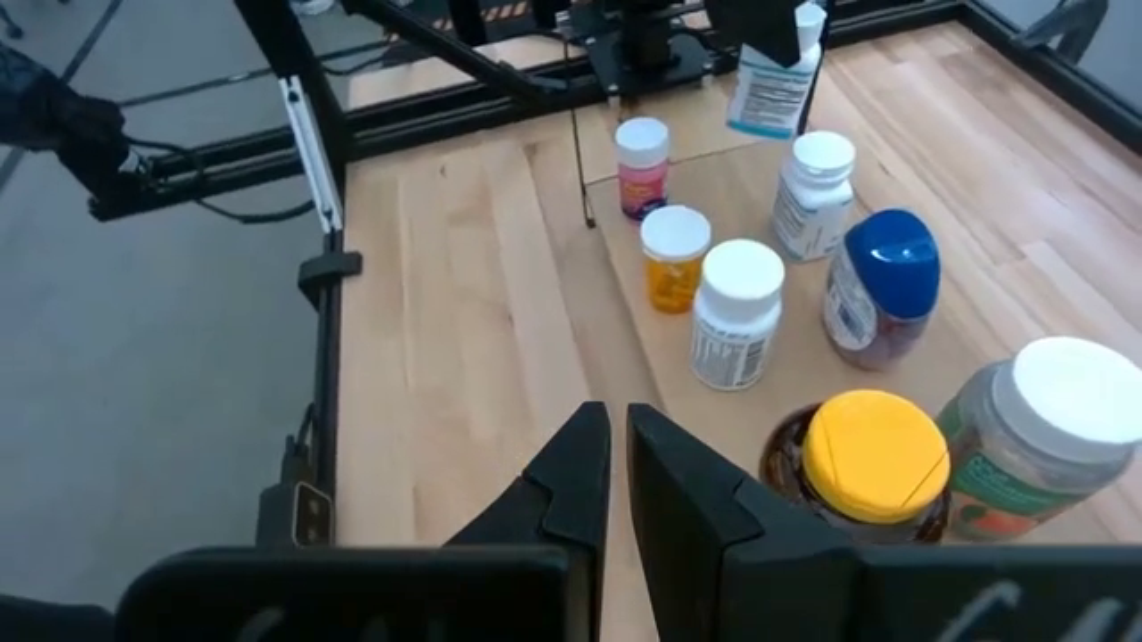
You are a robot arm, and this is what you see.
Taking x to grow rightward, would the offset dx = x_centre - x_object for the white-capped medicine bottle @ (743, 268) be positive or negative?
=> Negative
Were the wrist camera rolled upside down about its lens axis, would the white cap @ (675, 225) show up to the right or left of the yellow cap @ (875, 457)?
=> Right
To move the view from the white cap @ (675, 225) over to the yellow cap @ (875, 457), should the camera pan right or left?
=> Right
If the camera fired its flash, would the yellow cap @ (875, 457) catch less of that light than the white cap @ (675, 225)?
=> No
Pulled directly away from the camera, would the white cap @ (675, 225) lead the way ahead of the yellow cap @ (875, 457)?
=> Yes
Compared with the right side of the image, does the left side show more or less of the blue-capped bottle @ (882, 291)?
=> Less
